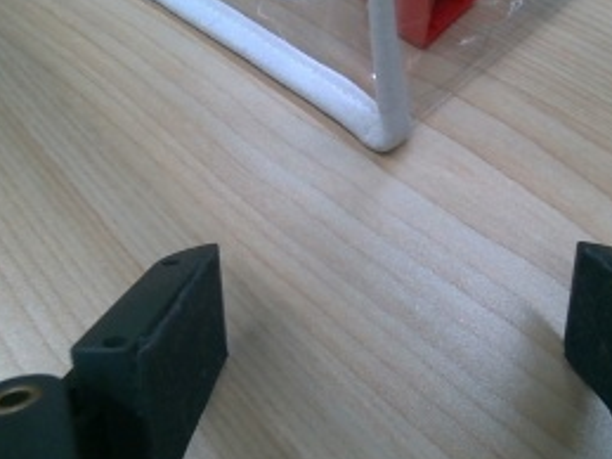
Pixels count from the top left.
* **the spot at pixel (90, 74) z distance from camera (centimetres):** 15
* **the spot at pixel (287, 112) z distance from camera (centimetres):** 14
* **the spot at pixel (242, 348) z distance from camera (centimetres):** 10
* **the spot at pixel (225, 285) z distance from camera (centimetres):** 11
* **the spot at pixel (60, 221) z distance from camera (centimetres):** 12
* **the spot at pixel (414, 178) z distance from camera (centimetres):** 12
